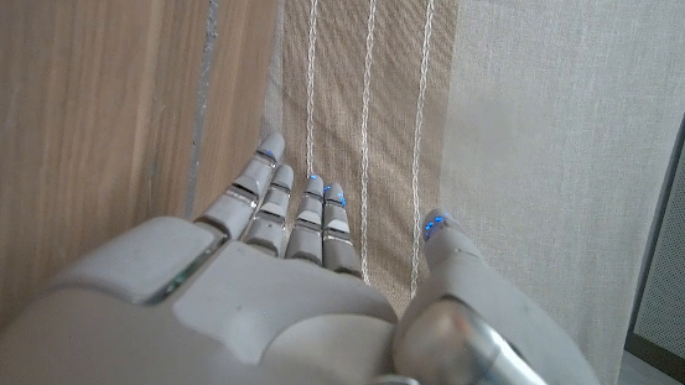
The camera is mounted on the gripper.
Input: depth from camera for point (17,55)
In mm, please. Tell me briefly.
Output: The z-distance from the camera to point (17,55) is 99 millimetres.
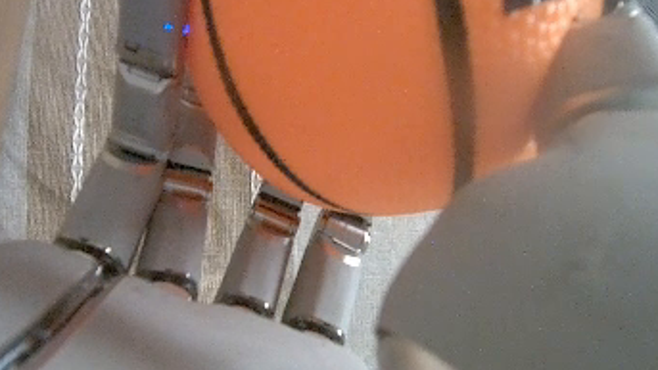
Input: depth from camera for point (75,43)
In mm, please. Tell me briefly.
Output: The z-distance from the camera to point (75,43) is 482 millimetres.
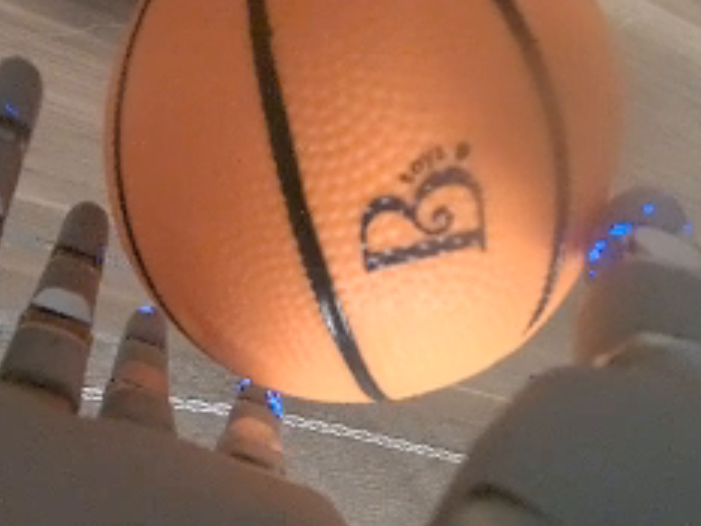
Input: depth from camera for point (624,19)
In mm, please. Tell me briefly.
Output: The z-distance from the camera to point (624,19) is 217 millimetres.
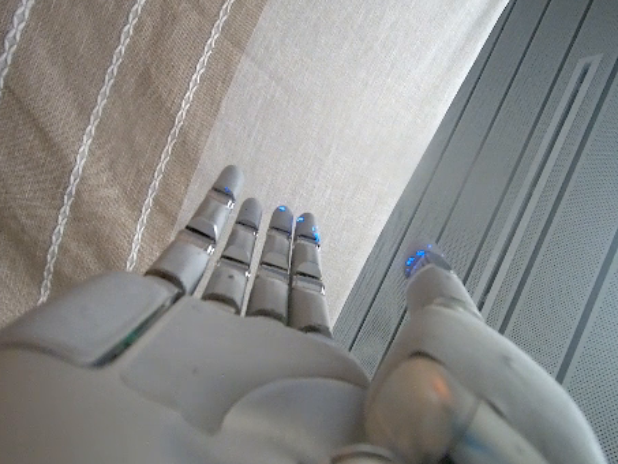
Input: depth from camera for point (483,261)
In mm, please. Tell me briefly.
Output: The z-distance from the camera to point (483,261) is 1321 millimetres.
